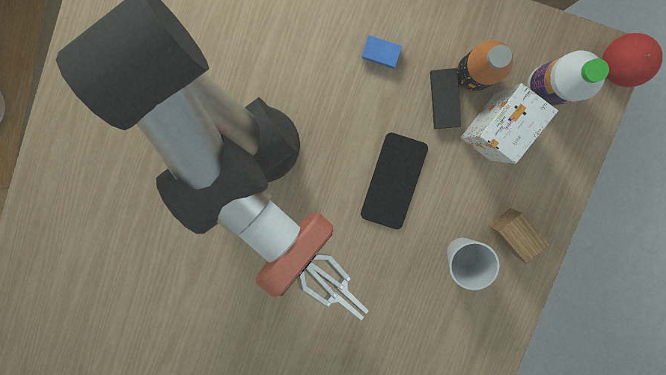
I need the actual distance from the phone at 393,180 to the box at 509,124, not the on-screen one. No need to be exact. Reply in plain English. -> The distance is about 220mm.
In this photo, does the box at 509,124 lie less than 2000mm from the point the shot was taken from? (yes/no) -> yes
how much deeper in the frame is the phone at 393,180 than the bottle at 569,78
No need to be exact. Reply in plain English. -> Just about 156mm.
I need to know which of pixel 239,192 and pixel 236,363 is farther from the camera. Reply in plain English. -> It would be pixel 236,363.
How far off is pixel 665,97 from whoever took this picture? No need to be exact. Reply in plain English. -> Maybe 1519mm.
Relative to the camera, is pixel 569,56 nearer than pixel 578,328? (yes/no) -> yes
